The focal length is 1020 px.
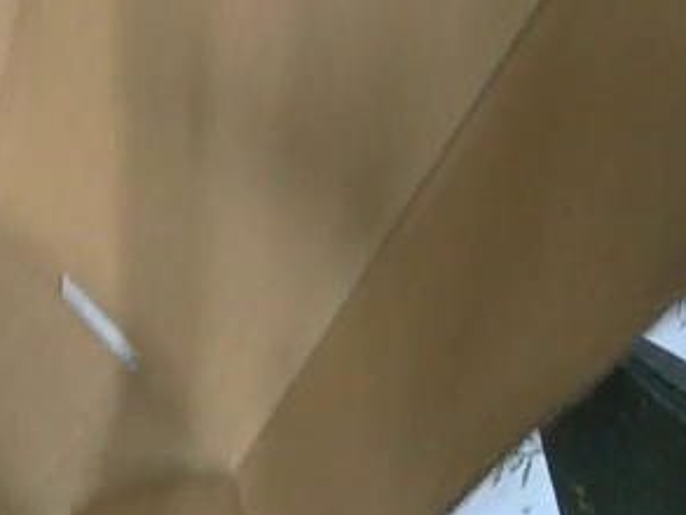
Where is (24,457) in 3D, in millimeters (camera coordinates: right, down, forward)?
(-74, 46, 232)

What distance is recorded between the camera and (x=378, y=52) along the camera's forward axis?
0.150 m

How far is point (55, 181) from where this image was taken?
0.717 ft

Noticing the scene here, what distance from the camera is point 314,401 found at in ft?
0.628

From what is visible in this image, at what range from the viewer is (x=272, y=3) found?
0.519 ft

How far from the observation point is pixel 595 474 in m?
0.126

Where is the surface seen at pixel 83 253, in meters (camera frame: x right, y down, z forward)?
(-0.059, -0.001, 0.225)

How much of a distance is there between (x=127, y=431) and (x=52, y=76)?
82 millimetres

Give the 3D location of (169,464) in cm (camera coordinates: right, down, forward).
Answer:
(-3.9, 4.6, 22.7)

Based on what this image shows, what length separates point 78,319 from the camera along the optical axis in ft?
0.766

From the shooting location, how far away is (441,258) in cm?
15.3

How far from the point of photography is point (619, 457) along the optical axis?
0.118m

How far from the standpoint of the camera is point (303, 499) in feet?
0.640
